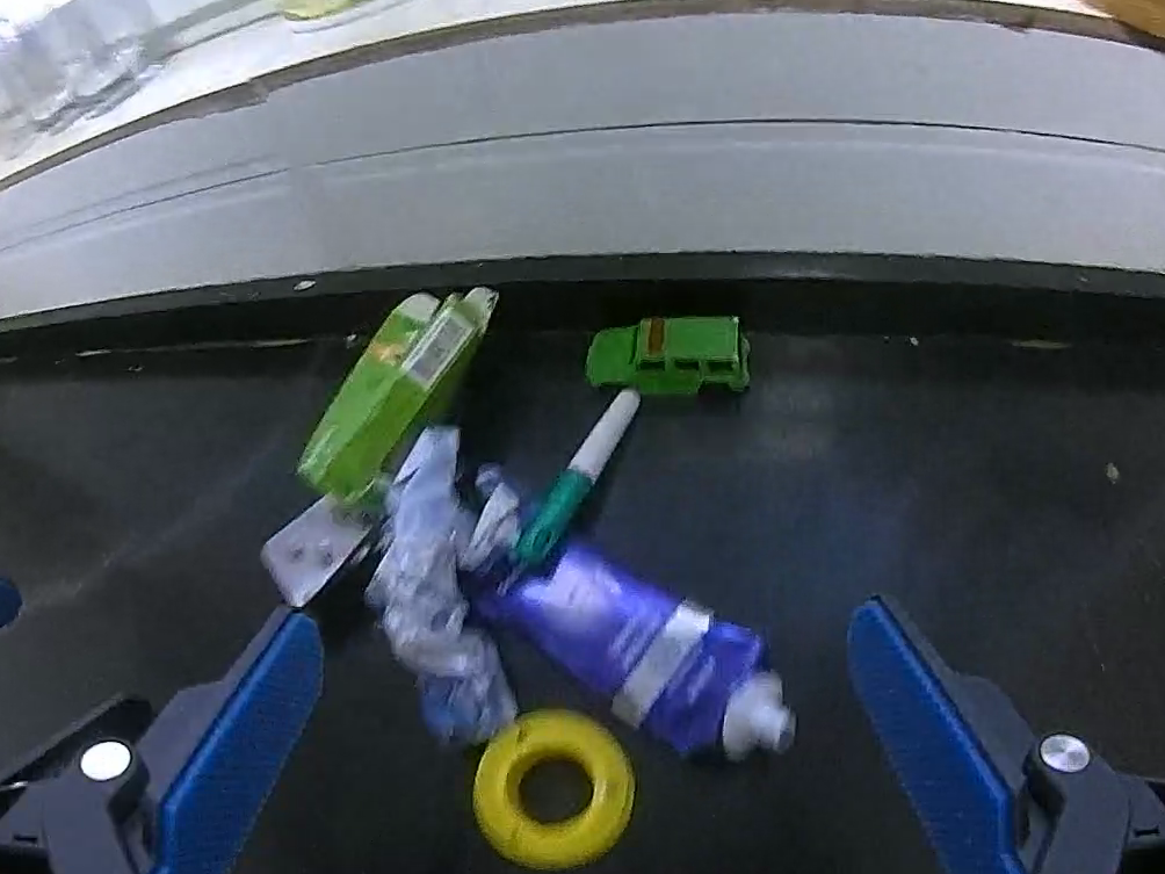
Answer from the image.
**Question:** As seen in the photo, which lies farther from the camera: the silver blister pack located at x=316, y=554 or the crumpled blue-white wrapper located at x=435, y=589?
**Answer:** silver blister pack

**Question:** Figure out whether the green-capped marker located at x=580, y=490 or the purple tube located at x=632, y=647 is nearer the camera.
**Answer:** purple tube

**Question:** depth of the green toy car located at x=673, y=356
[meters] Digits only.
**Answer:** 0.329

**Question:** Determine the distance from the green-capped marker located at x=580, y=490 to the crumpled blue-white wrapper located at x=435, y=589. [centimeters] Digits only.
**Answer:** 7.7

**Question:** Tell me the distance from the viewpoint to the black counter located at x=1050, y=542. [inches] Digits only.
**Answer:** 10.2

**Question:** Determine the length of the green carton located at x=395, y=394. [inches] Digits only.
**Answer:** 4.5

